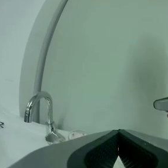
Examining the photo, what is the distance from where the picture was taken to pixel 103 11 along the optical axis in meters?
0.514

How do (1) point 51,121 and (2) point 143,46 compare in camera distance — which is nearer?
(1) point 51,121

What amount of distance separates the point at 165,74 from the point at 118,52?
0.350 metres

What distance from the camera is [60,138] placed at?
0.340 metres

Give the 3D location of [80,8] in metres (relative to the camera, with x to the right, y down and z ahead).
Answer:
(-0.067, -0.543, 0.561)

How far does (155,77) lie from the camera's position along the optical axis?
427 millimetres

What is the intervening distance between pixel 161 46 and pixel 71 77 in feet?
2.060

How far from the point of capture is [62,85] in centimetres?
59.9

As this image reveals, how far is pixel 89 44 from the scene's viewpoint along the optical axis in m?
0.543

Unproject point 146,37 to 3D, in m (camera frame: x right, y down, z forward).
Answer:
(0.375, -0.313, 0.437)

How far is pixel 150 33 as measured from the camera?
426 mm

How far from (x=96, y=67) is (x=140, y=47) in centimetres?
30.7

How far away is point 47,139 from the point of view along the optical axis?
0.970 feet

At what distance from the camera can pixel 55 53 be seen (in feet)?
2.004

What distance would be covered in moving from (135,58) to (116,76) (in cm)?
16.7

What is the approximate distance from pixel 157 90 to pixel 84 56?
515 mm

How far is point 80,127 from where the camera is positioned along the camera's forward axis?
22.71 inches

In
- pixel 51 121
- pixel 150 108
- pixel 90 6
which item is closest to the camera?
pixel 51 121

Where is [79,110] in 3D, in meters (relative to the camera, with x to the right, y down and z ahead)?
(-0.036, 0.164, 0.573)

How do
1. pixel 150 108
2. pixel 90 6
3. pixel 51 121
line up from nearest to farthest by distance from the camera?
pixel 51 121, pixel 150 108, pixel 90 6

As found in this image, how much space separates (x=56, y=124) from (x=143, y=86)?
25.24 inches

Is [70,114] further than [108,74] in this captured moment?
Yes

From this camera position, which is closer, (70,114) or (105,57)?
(105,57)
